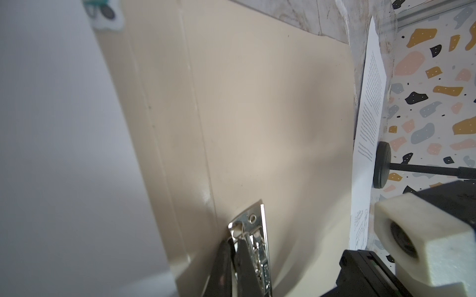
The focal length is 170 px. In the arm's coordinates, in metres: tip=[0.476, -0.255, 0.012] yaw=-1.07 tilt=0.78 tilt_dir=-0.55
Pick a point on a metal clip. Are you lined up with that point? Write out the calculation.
Metal clip: at (247, 228)
Spot straight below the gripper: (229, 248)
Offset right in the picture ≈ 0.013 m
Offset up in the picture ≈ 0.008 m
Picture right, in the arm's axes = (cos(yaw), sin(yaw)) = (cos(-1.07), sin(-1.07)) = (0.480, -0.877)
Picture up, in the arm's axes = (-sin(yaw), cos(yaw)) = (0.877, 0.480)
Move = offset right × picture right + offset up × picture up = 0.013 × (0.480, -0.877) + 0.008 × (0.877, 0.480) = (0.013, -0.008) m
Target = tip + move = (0.476, -0.255) + (0.013, -0.008) = (0.489, -0.263) m
Distance to move = √(0.013² + (-0.008)²) = 0.015 m
Lined up (within 0.02 m)? 0.015 < 0.02, so yes
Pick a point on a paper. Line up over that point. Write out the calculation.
Paper: at (374, 82)
Spot straight below the gripper: (229, 248)
Offset right in the picture ≈ 0.356 m
Offset up in the picture ≈ 0.156 m
Picture right, in the arm's axes = (cos(yaw), sin(yaw)) = (cos(-1.07), sin(-1.07)) = (0.480, -0.877)
Picture up, in the arm's axes = (-sin(yaw), cos(yaw)) = (0.877, 0.480)
Move = offset right × picture right + offset up × picture up = 0.356 × (0.480, -0.877) + 0.156 × (0.877, 0.480) = (0.308, -0.237) m
Target = tip + move = (0.476, -0.255) + (0.308, -0.237) = (0.784, -0.492) m
Distance to move = √(0.308² + (-0.237)²) = 0.389 m
Lined up to begin with (within 0.02 m)? 0.389 ≥ 0.02, so no
